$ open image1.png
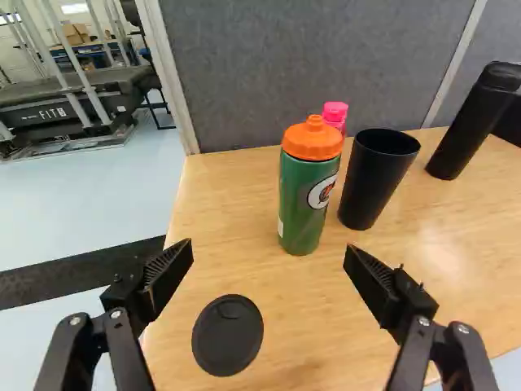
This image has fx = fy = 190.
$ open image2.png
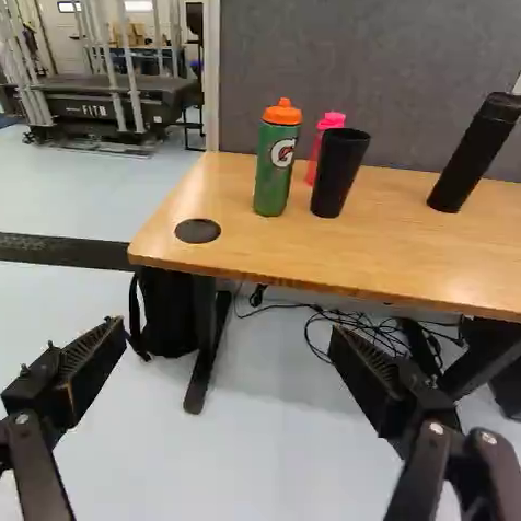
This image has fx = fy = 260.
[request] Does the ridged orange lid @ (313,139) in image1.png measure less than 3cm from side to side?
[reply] Nope
